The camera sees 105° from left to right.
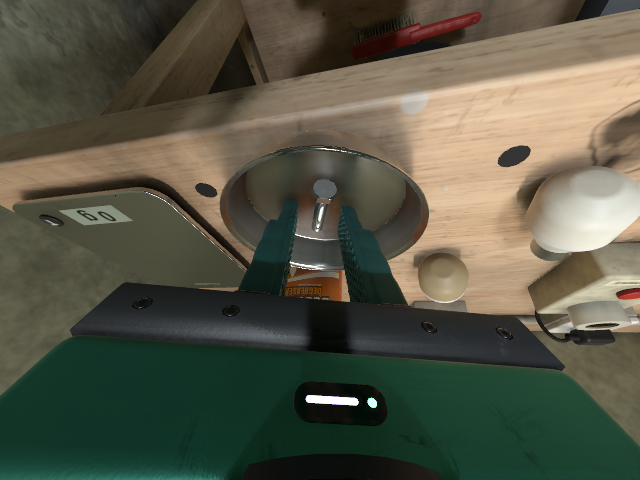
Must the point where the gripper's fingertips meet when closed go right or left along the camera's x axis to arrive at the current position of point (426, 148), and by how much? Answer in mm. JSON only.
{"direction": "right", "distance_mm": 74}

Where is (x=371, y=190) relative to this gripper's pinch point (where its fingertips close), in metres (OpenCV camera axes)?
(0.041, -0.019, -0.016)

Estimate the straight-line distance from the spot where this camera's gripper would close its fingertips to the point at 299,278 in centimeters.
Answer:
10.7

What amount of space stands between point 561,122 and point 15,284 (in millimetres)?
823

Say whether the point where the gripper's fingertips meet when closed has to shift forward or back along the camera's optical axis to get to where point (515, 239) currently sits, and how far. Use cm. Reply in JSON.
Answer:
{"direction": "forward", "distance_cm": 5.2}

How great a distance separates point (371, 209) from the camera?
0.211 m

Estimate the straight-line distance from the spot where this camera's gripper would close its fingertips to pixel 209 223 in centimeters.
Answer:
13.2

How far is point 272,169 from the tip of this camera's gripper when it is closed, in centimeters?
5.4

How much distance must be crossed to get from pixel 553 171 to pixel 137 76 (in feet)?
1.724

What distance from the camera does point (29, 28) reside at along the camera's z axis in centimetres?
52.4

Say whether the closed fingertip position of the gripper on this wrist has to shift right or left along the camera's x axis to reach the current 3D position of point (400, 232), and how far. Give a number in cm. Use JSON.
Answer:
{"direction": "right", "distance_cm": 6.9}

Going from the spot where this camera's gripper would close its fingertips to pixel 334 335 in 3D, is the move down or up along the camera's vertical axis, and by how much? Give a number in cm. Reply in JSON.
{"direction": "down", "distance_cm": 4.5}

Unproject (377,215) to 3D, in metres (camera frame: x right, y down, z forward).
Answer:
(0.050, -0.022, 0.218)

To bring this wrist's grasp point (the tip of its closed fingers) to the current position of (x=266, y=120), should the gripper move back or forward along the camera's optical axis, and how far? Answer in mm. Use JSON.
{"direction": "back", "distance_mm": 47}

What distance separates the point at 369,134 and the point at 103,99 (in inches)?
33.42

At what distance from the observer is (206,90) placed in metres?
0.448

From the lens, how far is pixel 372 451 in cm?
4.4

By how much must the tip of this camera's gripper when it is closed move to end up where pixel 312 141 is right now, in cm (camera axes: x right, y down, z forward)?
(-0.3, -3.4, -7.1)

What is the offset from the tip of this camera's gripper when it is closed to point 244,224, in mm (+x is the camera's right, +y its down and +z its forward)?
(-63, 6, 3)

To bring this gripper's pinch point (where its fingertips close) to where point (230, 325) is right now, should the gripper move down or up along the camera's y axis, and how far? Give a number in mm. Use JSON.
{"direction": "down", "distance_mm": 42}
